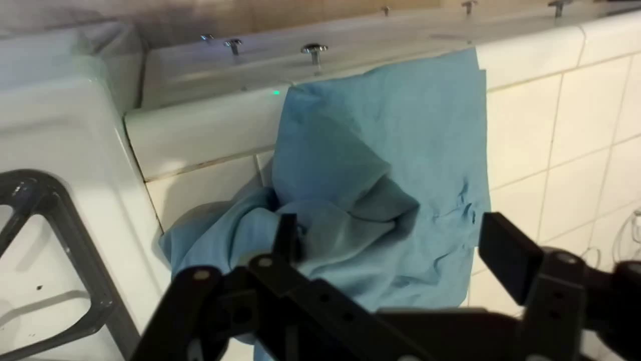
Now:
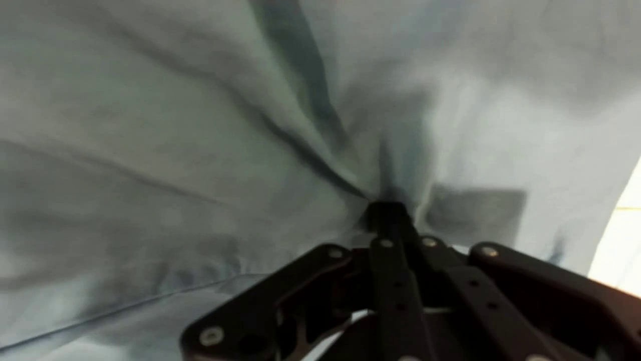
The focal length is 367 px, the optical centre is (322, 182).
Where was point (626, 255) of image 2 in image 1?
[543, 192]
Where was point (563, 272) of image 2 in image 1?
on the gripper
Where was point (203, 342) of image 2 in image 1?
on the gripper
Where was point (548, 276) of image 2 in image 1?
on the gripper
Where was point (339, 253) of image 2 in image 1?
on the gripper
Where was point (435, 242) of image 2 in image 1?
on the gripper
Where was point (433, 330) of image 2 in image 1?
on the gripper
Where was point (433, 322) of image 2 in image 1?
on the gripper
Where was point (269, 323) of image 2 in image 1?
on the gripper
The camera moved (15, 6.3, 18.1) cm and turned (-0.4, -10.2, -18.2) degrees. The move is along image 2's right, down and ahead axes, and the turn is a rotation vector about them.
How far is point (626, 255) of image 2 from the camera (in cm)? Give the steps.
In image 1: (543, 192)
Lens distortion: small
Corrected for the turn = (543, 192) rotated by (0.4, 10.2, 18.2) degrees = (626, 280)
Disparity in y = 280 - 255 = 25 px
Pixels from centre = 280 - 182 = 98 px
Depth = (focal length · move down - pixels from centre · move ahead) / disparity = (367 · 6.3 - 98 · 18.1) / 25 = (2312.1 - 1773.8) / 25 = 538.3 / 25 = 21.5 cm
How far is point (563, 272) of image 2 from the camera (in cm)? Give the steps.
In image 1: it moves with the camera, so can't triangulate
Depth by eye ≈ 11.0 cm
